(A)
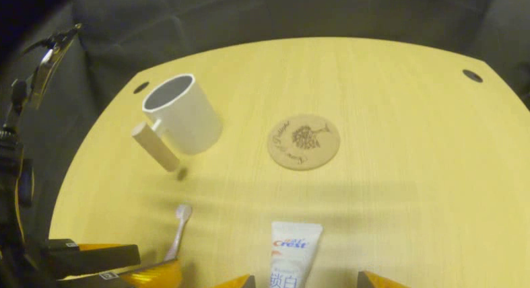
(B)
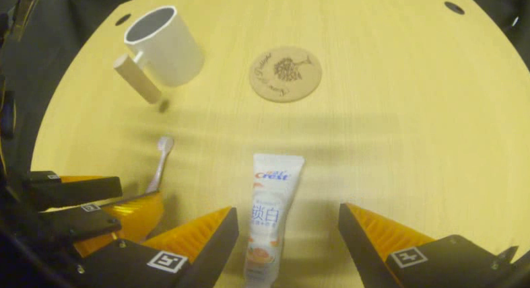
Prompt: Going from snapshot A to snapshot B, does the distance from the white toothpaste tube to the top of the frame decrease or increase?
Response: decrease

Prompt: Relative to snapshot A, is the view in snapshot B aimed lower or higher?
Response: lower

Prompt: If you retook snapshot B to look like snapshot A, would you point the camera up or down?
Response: up

